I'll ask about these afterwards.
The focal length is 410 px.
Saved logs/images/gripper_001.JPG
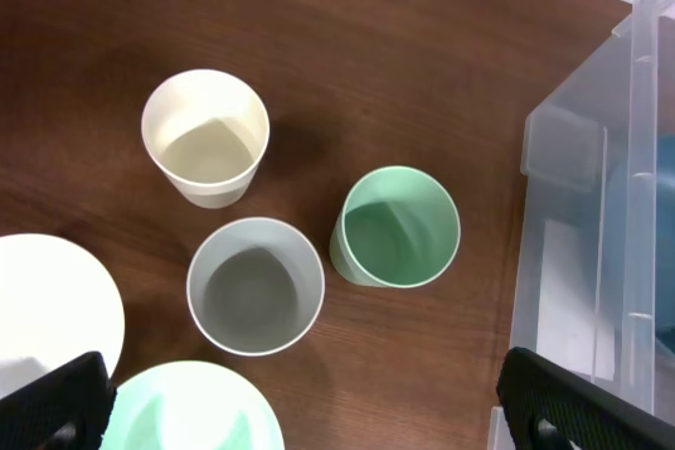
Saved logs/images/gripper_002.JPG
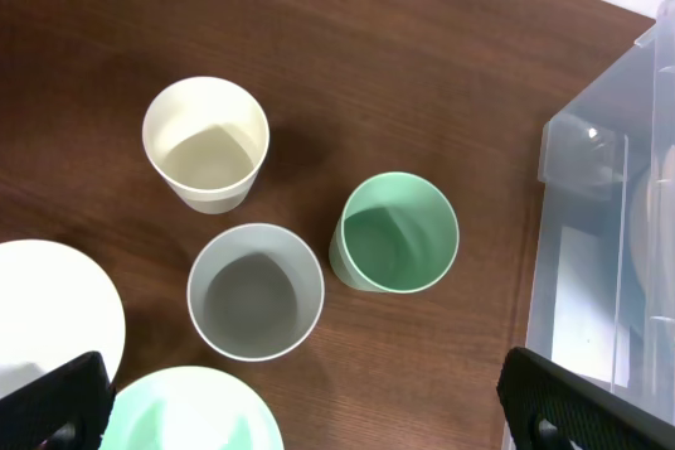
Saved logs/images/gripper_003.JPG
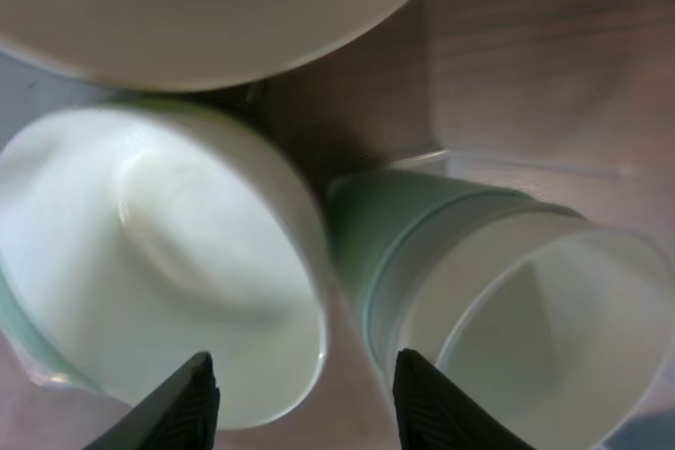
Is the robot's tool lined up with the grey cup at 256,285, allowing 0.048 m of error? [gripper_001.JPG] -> nope
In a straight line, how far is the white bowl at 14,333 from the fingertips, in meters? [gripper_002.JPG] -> Approximately 0.271 m.
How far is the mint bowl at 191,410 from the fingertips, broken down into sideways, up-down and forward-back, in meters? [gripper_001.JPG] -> To get to the mint bowl at 191,410: 0.080 m to the left, 0.163 m down and 0.125 m forward.
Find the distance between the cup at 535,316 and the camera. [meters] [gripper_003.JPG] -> I'd estimate 0.129 m.
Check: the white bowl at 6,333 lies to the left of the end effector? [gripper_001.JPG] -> yep
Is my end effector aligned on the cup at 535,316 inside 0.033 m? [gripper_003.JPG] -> nope
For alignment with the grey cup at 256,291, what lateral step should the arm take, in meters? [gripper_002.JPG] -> Maybe 0.040 m to the left.
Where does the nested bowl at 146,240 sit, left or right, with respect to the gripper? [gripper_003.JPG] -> Left.
